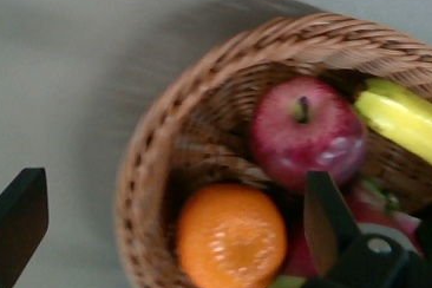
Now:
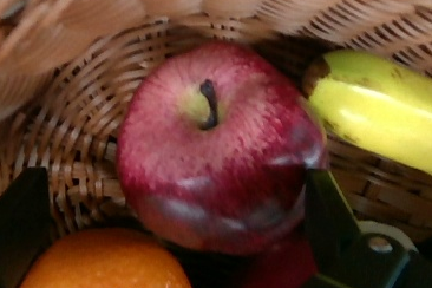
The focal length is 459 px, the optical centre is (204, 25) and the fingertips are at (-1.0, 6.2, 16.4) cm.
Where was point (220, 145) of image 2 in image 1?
[313, 130]
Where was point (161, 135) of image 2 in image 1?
[280, 125]
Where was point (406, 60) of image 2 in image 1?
[411, 91]
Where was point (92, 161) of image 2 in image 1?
[218, 144]
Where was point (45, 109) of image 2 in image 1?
[197, 111]
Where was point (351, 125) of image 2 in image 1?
[378, 121]
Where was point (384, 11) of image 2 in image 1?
[398, 66]
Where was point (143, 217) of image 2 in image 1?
[269, 169]
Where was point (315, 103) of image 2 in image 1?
[358, 105]
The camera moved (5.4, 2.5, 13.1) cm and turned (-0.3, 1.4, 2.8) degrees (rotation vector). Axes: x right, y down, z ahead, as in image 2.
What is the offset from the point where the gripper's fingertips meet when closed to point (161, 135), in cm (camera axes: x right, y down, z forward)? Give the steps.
In image 1: (280, 125)
Lens distortion: small
Without the rotation = (280, 125) rotated by (0.3, -1.4, -2.8) degrees = (273, 119)
Parallax in x = 273 − 161 = 112 px
Pixels from centre = 273 − 204 = 69 px
Depth = (focal length × move right − pixels from centre × move ahead) / parallax = (459 × 5.4 − 69 × 13.1) / 112 = (2478.6 − 903.9) / 112 = 1574.7 / 112 = 14.1 cm
Right of the camera = (x − centre x) × depth / focal length = (161 − 204) × 14.1 / 459 = -1.3 cm
Down from the camera = (y − centre y) × depth / focal length = (135 − 25) × 14.1 / 459 = 3.4 cm
From the fingertips = (right, down, depth) − fingertips = (-1.3, 3.4, 14.1) − (-1.0, 6.2, 16.4) = (-0.3, -2.8, -2.3) cm
Would closing now pinch that exact spot? no
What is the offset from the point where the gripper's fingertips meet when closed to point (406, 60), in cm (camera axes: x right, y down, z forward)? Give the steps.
In image 1: (411, 91)
Lens distortion: small, but the point shifts too little to triangulate reliably
Estimated depth ≈ 20.7 cm
Right of the camera = (x − centre x) × depth / focal length = (406 − 204) × 20.7 / 459 = 9.1 cm
Down from the camera = (y − centre y) × depth / focal length = (60 − 25) × 20.7 / 459 = 1.6 cm
From the fingertips = (right, down, depth) − fingertips = (9.1, 1.6, 20.7) − (-1.0, 6.2, 16.4) = (10.1, -4.6, 4.3) cm
Would closing now pinch that exact spot? no
